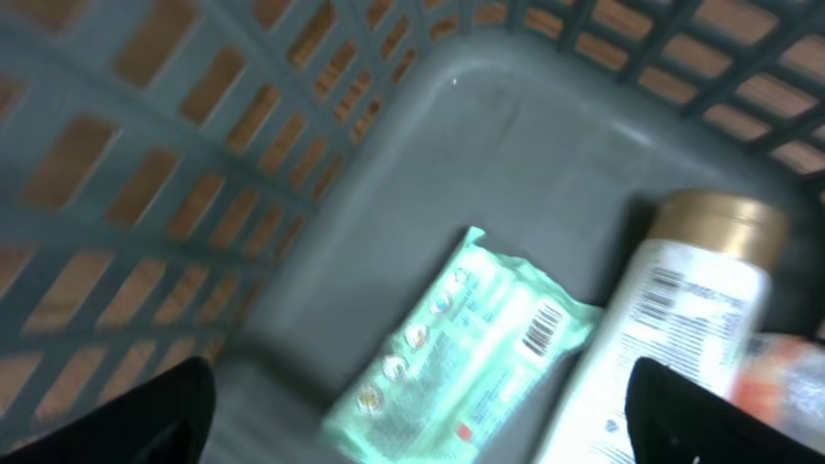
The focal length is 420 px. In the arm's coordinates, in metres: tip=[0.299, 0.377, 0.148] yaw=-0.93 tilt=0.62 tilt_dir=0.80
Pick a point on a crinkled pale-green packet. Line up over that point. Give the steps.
Crinkled pale-green packet: pixel (491, 328)
Going straight down, the gripper lands at: (437, 336)
Gap right in the picture ≈ 0.026 m
Gap up in the picture ≈ 0.005 m
Picture right, in the arm's axes = (cos(yaw), sin(yaw)) = (cos(-0.93), sin(-0.93)) = (0.598, -0.802)
Picture up, in the arm's axes = (-sin(yaw), cos(yaw)) = (0.802, 0.598)
Move = gap right × picture right + gap up × picture up = 0.026 × (0.598, -0.802) + 0.005 × (0.802, 0.598) = (0.020, -0.018) m
Goal = tip + move = (0.299, 0.377) + (0.020, -0.018) = (0.319, 0.359) m
Distance to move = √(0.020² + (-0.018)²) = 0.027 m
Lined up before moving (within 0.02 m)? 0.027 ≥ 0.02, so no
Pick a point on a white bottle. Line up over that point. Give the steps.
White bottle: pixel (694, 288)
Going straight down, the gripper lands at: (437, 336)
Gap right in the picture ≈ 0.107 m
Gap up in the picture ≈ 0.024 m
Picture right, in the arm's axes = (cos(yaw), sin(yaw)) = (cos(-0.93), sin(-0.93)) = (0.598, -0.802)
Picture up, in the arm's axes = (-sin(yaw), cos(yaw)) = (0.802, 0.598)
Move = gap right × picture right + gap up × picture up = 0.107 × (0.598, -0.802) + 0.024 × (0.802, 0.598) = (0.083, -0.071) m
Goal = tip + move = (0.299, 0.377) + (0.083, -0.071) = (0.382, 0.306) m
Distance to move = √(0.083² + (-0.071)²) = 0.109 m
Lined up before moving (within 0.02 m)? 0.109 ≥ 0.02, so no
